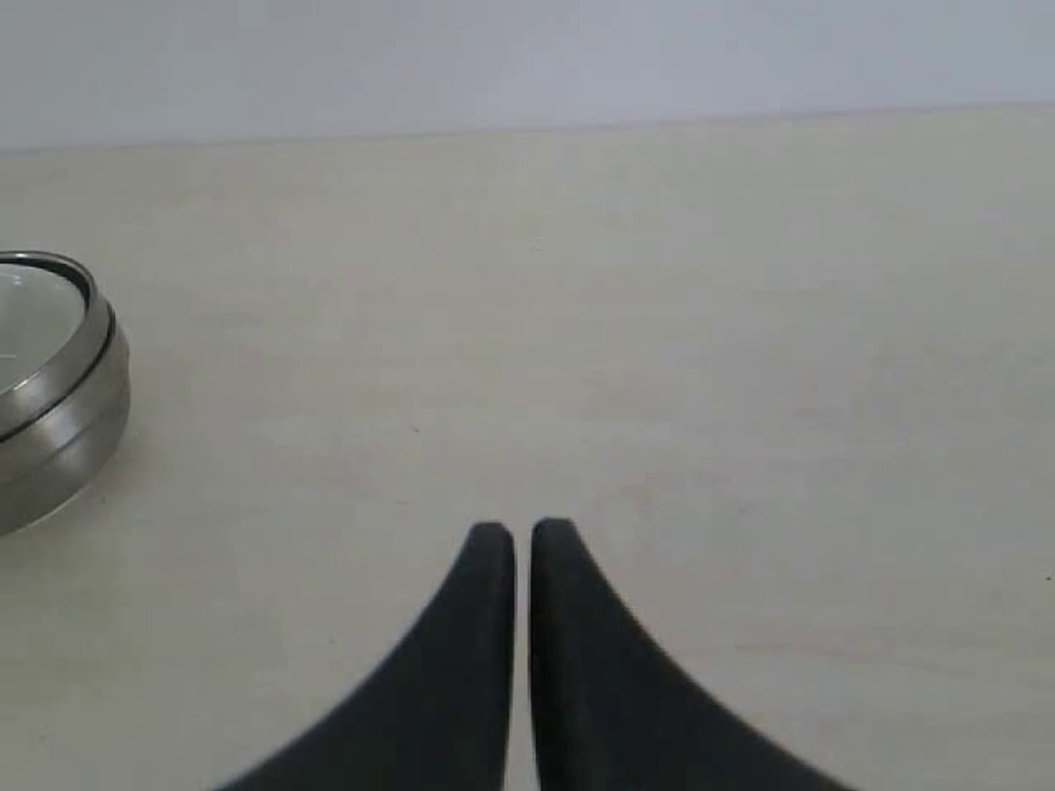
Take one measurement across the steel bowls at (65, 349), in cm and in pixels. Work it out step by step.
Actual size: about 11.3 cm
Opposite edges: (65, 257), (65, 501)
Apparent size = 501 - 257 = 244 px
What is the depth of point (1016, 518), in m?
0.317
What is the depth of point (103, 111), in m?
0.683
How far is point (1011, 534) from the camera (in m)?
0.311
